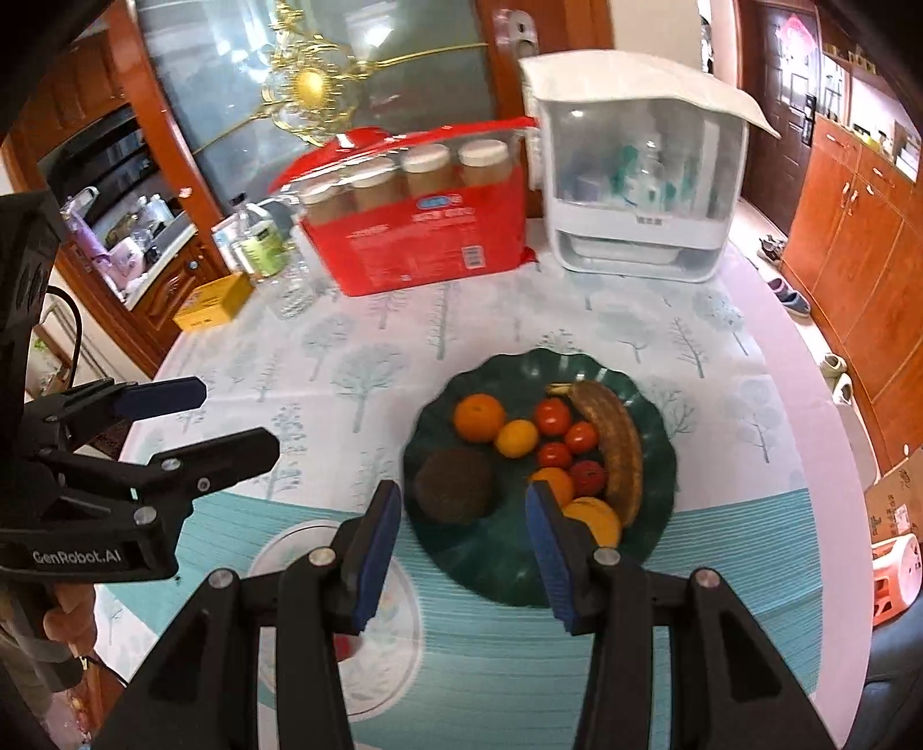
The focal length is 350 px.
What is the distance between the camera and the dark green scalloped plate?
About 26.6 cm.
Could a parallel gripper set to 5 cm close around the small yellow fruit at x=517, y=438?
Yes.
